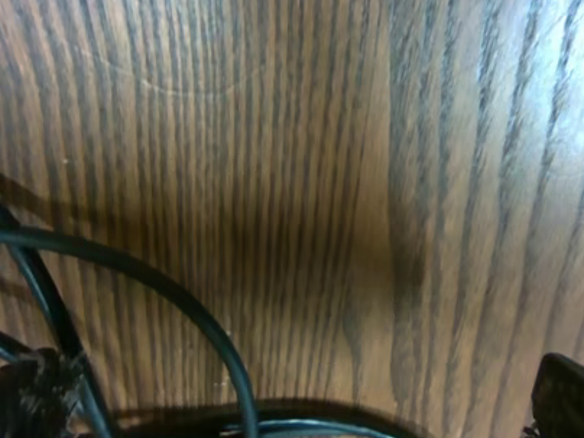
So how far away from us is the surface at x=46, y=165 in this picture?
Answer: Around 10.7 centimetres
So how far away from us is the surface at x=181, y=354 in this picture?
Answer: Around 13.5 centimetres
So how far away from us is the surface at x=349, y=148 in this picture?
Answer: Around 10.4 centimetres
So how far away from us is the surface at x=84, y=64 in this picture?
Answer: Around 9.6 centimetres
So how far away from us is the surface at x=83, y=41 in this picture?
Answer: Around 9.4 centimetres
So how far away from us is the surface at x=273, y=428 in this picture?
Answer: Around 14.7 centimetres
